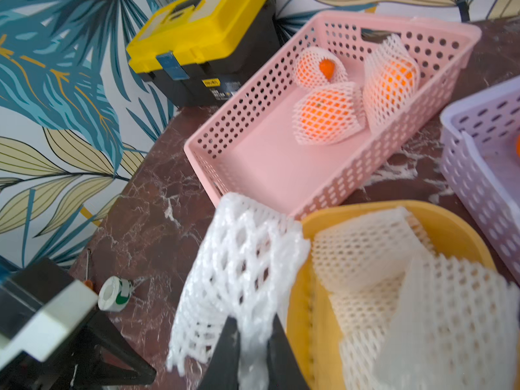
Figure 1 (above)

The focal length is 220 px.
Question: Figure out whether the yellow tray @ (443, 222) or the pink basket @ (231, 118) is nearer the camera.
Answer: yellow tray

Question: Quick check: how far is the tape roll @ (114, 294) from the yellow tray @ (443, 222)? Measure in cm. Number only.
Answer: 48.4

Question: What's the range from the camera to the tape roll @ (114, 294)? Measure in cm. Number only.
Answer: 38.4

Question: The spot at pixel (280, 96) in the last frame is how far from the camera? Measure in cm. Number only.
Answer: 44.4

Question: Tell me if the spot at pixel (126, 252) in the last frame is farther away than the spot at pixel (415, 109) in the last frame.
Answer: yes

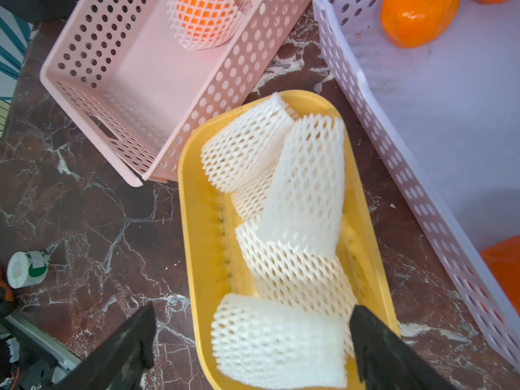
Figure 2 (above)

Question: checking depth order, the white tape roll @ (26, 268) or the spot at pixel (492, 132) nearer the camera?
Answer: spot at pixel (492, 132)

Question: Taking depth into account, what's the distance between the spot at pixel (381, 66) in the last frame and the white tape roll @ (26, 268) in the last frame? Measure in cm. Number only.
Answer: 56.4

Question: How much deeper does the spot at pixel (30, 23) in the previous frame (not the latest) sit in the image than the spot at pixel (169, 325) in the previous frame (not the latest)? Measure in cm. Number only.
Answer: 9.0

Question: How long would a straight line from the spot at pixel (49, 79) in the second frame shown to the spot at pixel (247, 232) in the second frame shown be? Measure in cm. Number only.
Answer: 33.6

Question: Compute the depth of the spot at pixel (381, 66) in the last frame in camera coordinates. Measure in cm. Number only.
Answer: 23.9

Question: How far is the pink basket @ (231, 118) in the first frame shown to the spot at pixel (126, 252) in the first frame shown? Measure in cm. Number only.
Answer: 34.6

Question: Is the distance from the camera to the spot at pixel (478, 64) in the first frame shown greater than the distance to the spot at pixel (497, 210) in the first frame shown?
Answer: yes

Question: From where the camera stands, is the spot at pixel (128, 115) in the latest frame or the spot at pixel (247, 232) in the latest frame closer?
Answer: spot at pixel (247, 232) in the latest frame

